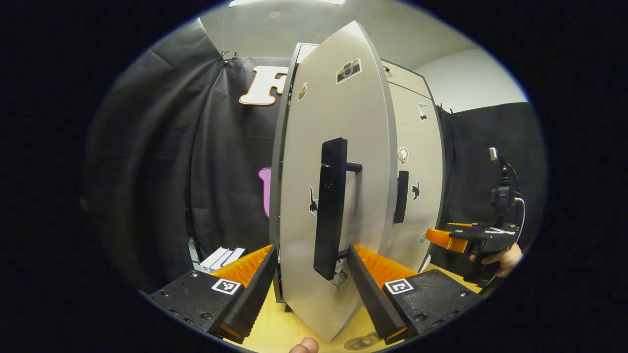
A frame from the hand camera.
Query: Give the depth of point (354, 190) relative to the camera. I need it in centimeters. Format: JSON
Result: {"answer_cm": 15.6}
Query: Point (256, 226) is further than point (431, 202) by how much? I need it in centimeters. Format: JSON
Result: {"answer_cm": 30.5}
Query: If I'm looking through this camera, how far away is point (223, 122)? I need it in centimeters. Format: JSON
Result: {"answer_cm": 61.6}
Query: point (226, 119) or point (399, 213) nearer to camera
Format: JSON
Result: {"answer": "point (399, 213)"}
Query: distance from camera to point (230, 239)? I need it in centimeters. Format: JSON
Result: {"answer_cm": 65.2}
